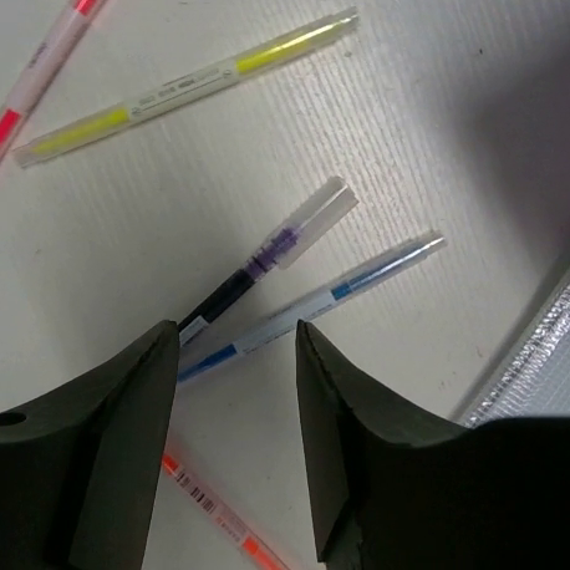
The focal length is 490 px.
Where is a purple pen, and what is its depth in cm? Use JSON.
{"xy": [332, 202], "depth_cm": 20.9}
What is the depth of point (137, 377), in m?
0.10
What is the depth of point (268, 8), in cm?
19.7
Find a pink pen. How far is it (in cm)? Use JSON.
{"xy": [41, 69], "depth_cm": 20.1}
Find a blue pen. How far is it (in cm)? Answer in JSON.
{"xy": [362, 278], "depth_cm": 21.3}
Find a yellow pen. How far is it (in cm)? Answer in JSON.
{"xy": [324, 31], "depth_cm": 19.8}
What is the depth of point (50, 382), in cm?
22.8
